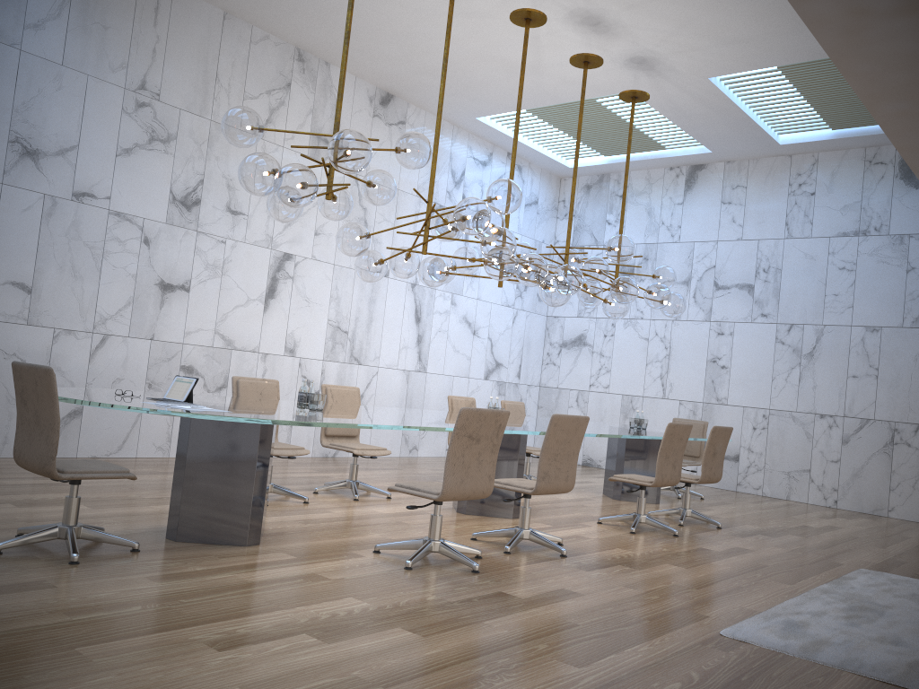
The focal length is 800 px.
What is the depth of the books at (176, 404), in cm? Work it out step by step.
Endpoints: (153, 401), (200, 406)
Physical size ≈ 27.0 cm
Size in pixels = √((200 - 153)² + (406 - 401)²) = 47 px
Distance = focal length × physical size / size in pixels = 800 × 27.0 / 47 = 459.6 cm
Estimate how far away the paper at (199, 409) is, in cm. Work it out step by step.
Endpoints: (166, 408), (226, 410)
Physical size ≈ 32.8 cm
Size in pixels = √((226 - 166)² + (410 - 408)²) = 60 px
Distance = focal length × physical size / size in pixels = 800 × 32.8 / 60 = 437.3 cm
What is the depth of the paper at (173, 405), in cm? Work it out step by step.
Endpoints: (143, 402), (211, 408)
Physical size ≈ 38.9 cm
Size in pixels = √((211 - 143)² + (408 - 402)²) = 68 px
Distance = focal length × physical size / size in pixels = 800 × 38.9 / 68 = 457.6 cm
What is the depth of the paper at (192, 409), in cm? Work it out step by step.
Endpoints: (174, 409), (218, 410)
Physical size ≈ 24.2 cm
Size in pixels = √((218 - 174)² + (410 - 409)²) = 44 px
Distance = focal length × physical size / size in pixels = 800 × 24.2 / 44 = 440.0 cm
